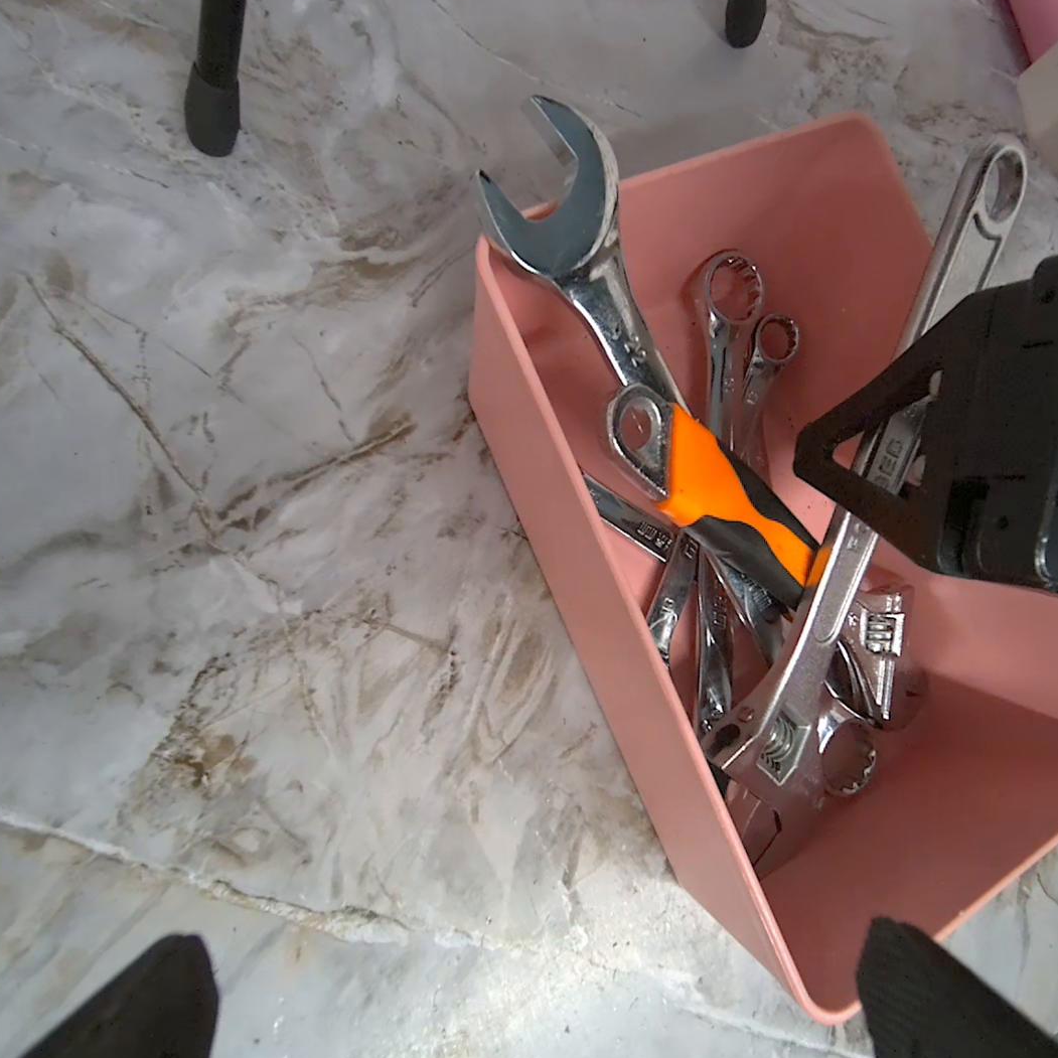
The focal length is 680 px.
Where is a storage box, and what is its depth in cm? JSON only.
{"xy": [1023, 746], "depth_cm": 24.8}
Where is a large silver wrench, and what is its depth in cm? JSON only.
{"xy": [761, 750], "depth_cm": 23.6}
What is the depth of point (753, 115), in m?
0.322
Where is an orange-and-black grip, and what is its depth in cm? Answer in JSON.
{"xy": [721, 502], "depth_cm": 20.7}
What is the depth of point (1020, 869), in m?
0.204
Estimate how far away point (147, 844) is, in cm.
22.0
